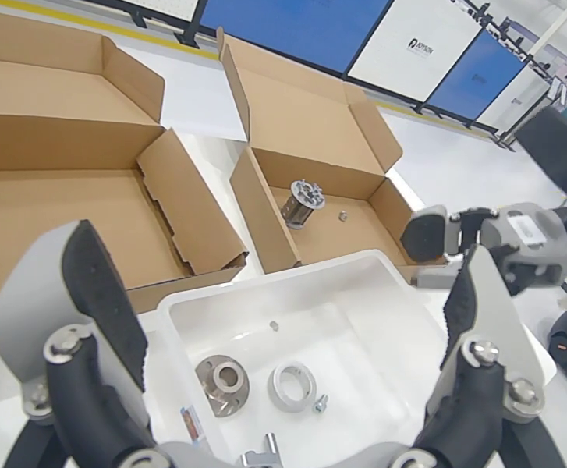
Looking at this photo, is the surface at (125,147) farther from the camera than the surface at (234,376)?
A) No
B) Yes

B)

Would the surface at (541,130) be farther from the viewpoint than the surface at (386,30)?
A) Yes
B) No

B)

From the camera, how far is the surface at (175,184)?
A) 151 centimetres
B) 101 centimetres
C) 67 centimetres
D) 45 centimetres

D)

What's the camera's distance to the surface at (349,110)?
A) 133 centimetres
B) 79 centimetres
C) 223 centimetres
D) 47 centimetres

B)

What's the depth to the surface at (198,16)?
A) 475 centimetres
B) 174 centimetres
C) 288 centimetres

B)

